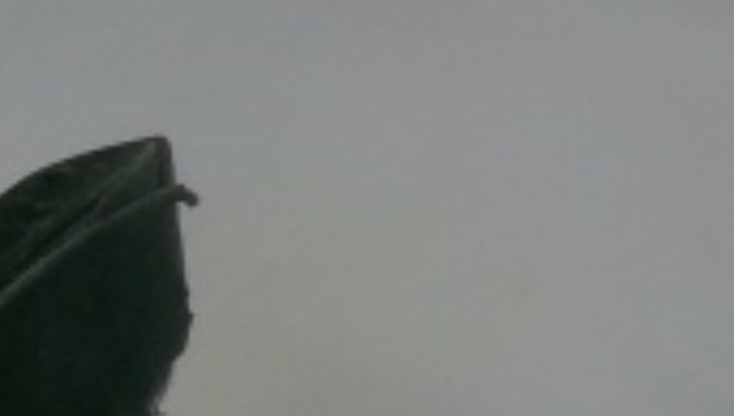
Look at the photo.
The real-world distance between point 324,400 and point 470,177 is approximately 4 inches.
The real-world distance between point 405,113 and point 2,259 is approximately 12 inches.
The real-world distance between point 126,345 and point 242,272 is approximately 9 inches.
